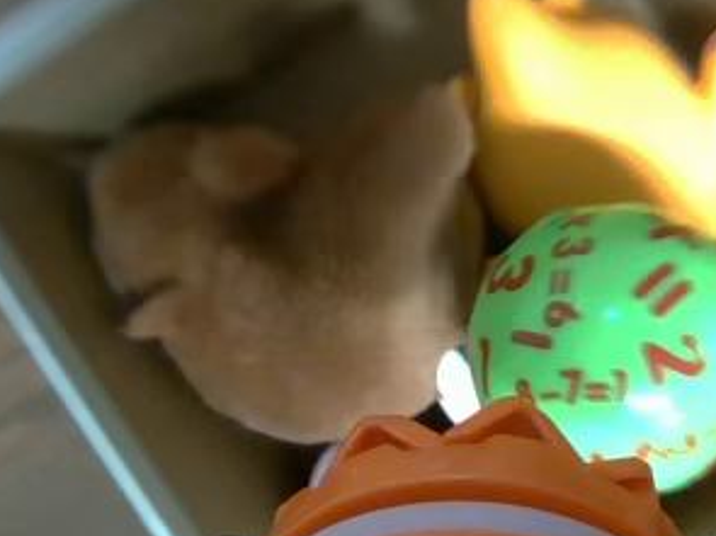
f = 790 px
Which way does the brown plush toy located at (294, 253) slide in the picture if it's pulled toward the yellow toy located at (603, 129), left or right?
Right.

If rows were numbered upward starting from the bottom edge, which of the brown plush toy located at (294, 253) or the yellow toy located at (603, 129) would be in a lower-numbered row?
The brown plush toy.

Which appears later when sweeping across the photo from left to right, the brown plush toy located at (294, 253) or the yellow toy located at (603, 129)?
The yellow toy.

